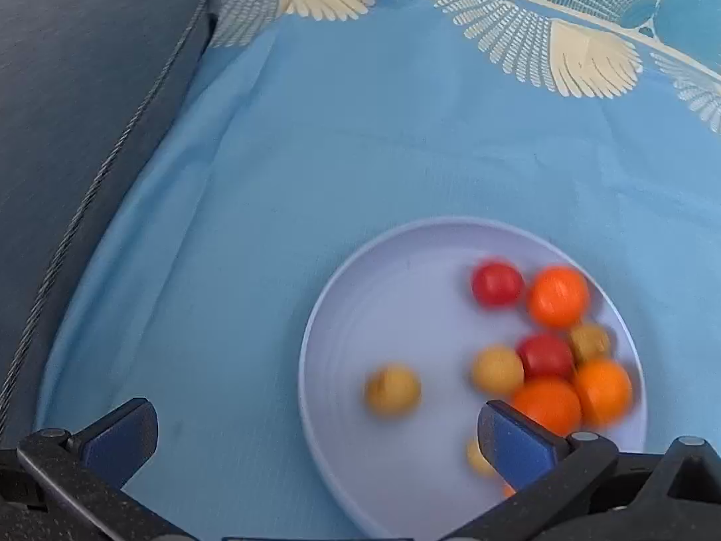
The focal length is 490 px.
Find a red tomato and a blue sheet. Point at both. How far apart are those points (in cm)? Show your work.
Red tomato: pixel (494, 280), depth ≈ 27.0 cm
Blue sheet: pixel (358, 100), depth ≈ 36.2 cm
Difference in the image plane ≈ 15.6 cm
Depth difference = 36.2 − 27.0 = 9.2 cm
Distance = √(difference in the image plane² + depth difference²) = √(15.6² + 9.2²) = 18.1 cm
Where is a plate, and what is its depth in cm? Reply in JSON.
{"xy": [399, 300], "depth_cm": 27.2}
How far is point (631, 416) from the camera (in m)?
0.233
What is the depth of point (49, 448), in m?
0.085
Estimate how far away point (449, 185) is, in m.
0.328
